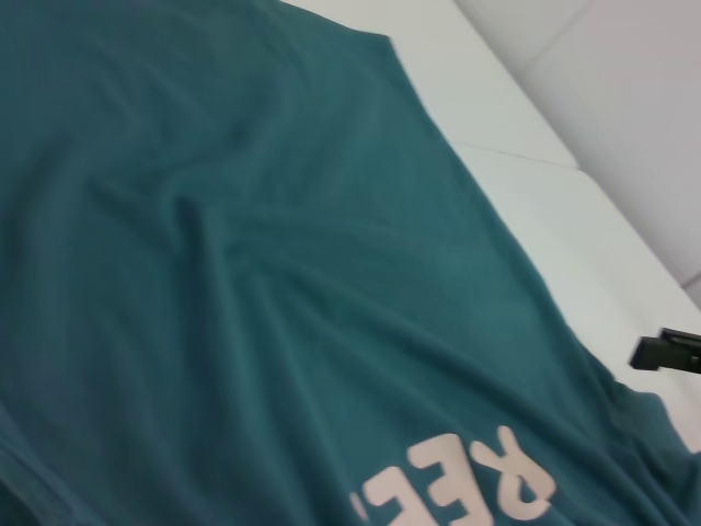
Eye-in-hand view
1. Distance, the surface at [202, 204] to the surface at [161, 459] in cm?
15
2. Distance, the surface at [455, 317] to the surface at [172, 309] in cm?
21
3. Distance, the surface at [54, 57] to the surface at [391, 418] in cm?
27
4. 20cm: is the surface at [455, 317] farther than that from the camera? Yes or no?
Yes
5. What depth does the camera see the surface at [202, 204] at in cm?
36
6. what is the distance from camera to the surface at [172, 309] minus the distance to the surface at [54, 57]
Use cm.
-7
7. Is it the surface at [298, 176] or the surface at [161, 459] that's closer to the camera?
surface at [161, 459]
